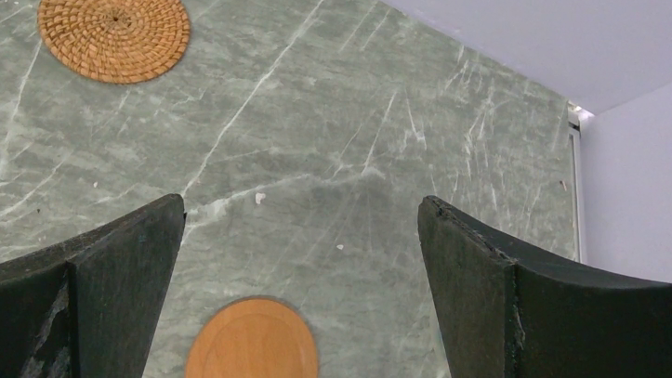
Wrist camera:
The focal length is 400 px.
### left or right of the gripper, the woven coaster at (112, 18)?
left

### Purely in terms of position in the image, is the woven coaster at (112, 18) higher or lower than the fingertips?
higher

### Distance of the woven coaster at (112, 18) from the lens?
31.5 centimetres

